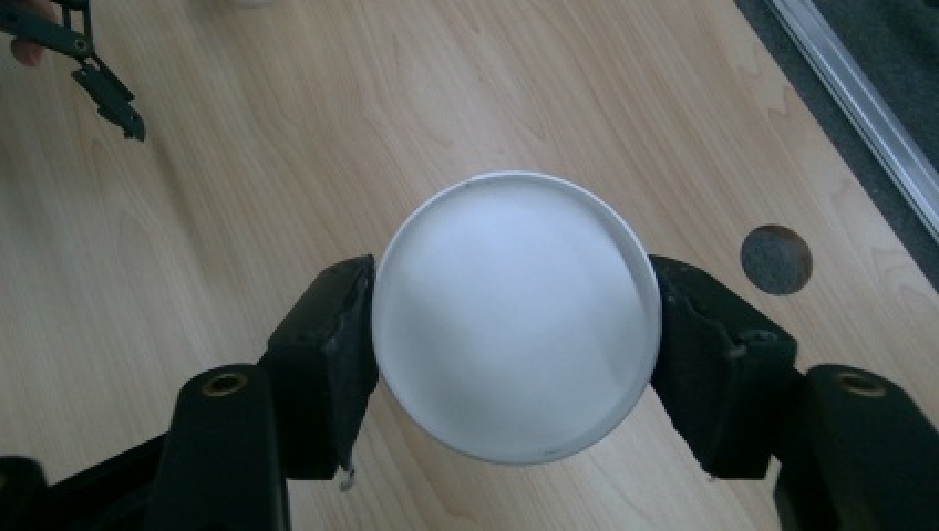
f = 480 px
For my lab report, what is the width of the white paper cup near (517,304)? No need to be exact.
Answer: Somewhere near 0.05 m.
